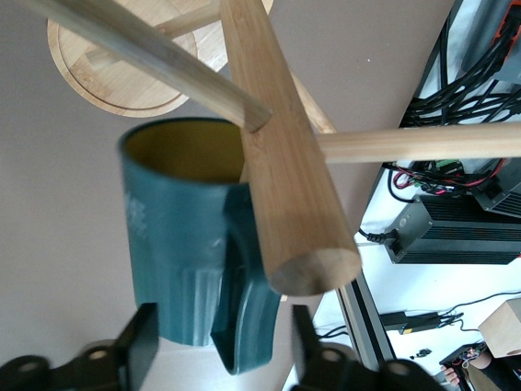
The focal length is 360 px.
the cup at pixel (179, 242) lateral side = left
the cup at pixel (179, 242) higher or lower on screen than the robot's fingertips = higher
